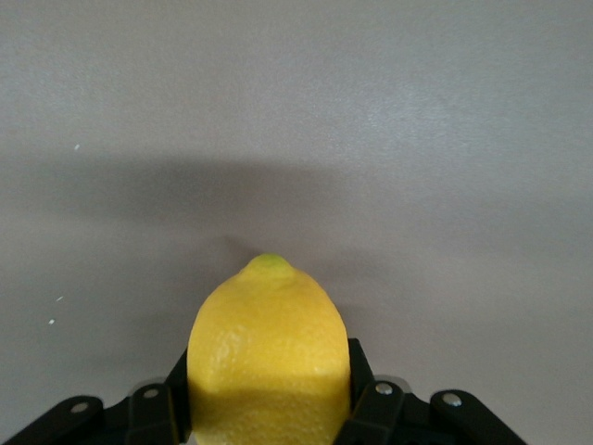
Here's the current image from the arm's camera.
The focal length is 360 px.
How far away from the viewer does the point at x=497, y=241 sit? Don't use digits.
One hundred eighty-six millimetres.
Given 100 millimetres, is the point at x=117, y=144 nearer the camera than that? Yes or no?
No.
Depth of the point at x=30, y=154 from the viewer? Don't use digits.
One hundred eighty millimetres.
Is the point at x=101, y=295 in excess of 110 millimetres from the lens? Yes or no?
Yes.
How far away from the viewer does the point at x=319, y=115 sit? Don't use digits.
One hundred seventy-five millimetres.
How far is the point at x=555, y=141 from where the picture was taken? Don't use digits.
One hundred seventy-six millimetres.
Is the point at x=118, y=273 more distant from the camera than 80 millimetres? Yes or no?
Yes.
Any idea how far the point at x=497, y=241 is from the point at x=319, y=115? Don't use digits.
One hundred thirteen millimetres.
